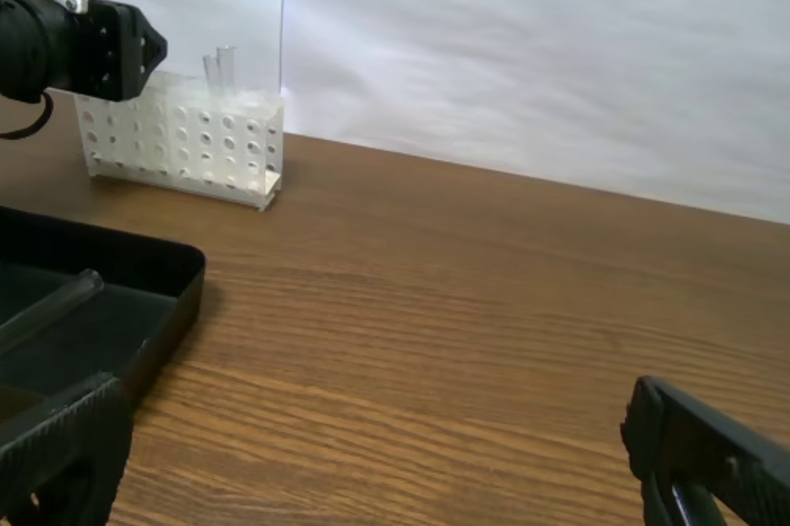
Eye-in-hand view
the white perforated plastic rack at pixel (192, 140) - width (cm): 10.4
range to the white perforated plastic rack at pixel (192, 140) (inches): 18.3
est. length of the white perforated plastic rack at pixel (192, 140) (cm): 18.8
